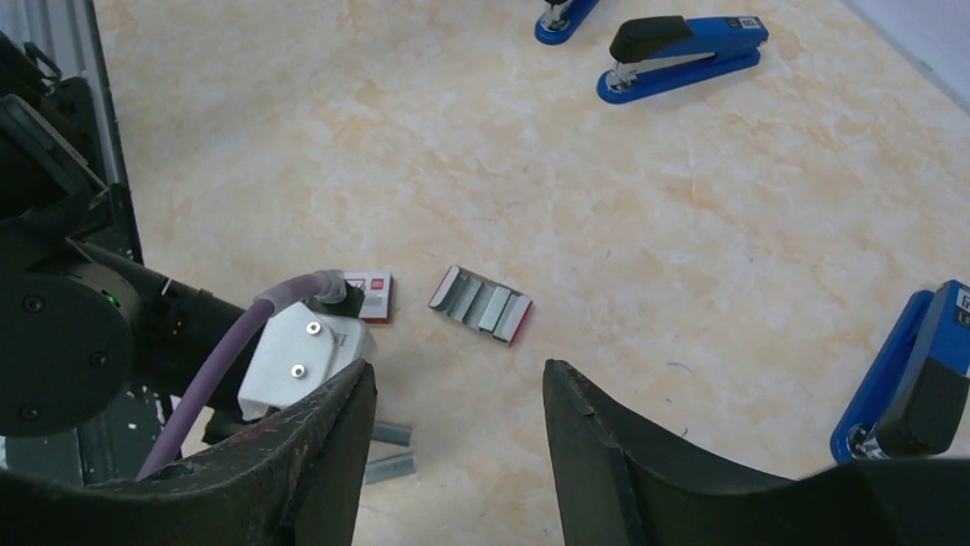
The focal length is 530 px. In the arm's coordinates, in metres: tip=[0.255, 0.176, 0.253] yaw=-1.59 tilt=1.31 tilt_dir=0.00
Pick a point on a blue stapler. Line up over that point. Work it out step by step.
Blue stapler: at (900, 419)
Spot straight below the gripper: (485, 478)
Gap right in the image ≈ 0.242 m
Gap up in the image ≈ 0.022 m
Image right, in the arm's axes = (cos(yaw), sin(yaw)) = (cos(-1.59), sin(-1.59)) = (-0.019, -1.000)
Image up, in the arm's axes = (-sin(yaw), cos(yaw)) = (1.000, -0.019)
Move = gap right · image right + gap up · image up = 0.242 · (-0.019, -1.000) + 0.022 · (1.000, -0.019) = (0.017, -0.242) m
New position = tip + move = (0.255, 0.176) + (0.017, -0.242) = (0.272, -0.066) m
Length of the move = √(0.017² + (-0.242)²) = 0.243 m
Already lined up (within 0.02 m)? 0.243 ≥ 0.02, so no
